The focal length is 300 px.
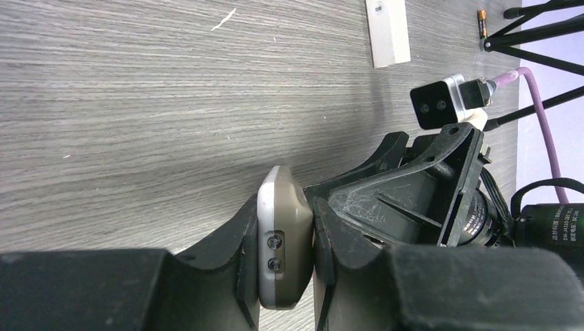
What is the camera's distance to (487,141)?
527 millimetres

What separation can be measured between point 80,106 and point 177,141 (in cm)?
5.3

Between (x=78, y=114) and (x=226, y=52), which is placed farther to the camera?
(x=226, y=52)

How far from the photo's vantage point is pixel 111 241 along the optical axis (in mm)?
167

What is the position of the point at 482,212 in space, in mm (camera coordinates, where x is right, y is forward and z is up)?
(151, 233, -36)

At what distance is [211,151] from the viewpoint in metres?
0.201

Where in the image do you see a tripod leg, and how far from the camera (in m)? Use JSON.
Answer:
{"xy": [496, 45], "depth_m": 0.461}

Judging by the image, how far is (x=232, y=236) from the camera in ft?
0.309

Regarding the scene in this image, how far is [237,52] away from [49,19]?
104mm

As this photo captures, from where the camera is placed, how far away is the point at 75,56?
0.151m

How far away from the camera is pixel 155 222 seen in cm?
18.1

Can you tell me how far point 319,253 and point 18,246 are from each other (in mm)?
149

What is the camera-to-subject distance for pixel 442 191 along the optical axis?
205 mm

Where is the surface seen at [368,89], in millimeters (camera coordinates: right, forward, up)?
(78, 303, 77)

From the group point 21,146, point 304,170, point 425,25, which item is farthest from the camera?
point 425,25

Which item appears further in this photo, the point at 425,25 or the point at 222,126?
the point at 425,25

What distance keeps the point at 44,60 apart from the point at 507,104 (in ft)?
2.321

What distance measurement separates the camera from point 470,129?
0.667 ft
